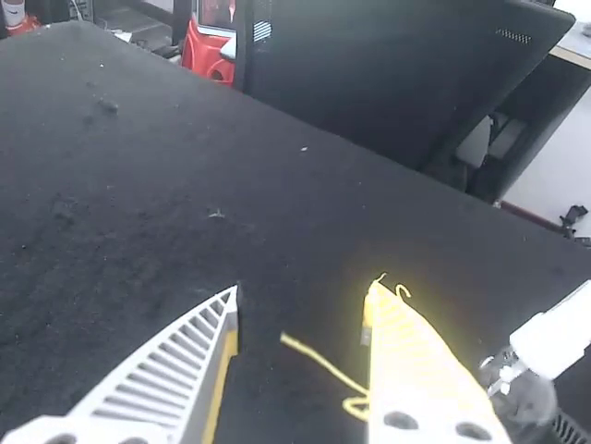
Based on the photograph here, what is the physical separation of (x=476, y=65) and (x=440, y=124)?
11.3cm

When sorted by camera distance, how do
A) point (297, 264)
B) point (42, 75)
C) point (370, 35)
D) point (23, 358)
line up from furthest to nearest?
point (370, 35)
point (42, 75)
point (297, 264)
point (23, 358)

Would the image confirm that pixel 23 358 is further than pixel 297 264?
No

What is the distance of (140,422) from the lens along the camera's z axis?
0.077 m

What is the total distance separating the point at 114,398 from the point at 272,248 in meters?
0.267

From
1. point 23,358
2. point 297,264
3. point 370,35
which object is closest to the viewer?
point 23,358

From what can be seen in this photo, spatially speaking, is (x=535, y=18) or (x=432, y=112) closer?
(x=535, y=18)

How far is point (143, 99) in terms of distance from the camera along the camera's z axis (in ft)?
1.546

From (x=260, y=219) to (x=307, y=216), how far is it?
4.5 centimetres

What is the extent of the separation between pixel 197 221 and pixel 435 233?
23.3 centimetres

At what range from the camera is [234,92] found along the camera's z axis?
534mm

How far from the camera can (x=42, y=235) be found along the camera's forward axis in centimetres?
30.2

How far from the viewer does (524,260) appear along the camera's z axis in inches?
16.61

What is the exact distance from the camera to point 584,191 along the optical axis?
1.542 meters

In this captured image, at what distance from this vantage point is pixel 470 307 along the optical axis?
0.354 m

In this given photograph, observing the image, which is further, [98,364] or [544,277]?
[544,277]

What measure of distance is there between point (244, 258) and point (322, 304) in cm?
7.1

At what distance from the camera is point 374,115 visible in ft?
2.436

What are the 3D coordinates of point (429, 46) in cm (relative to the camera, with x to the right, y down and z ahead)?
(21.6, -25.2, 62.7)

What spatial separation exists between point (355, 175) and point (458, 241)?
0.411ft

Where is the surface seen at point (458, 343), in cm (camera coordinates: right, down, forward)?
(13.3, 9.7, 32.2)

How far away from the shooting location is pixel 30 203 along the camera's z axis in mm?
321

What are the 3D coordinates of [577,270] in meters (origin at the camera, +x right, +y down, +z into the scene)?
(0.300, 0.055, 0.431)
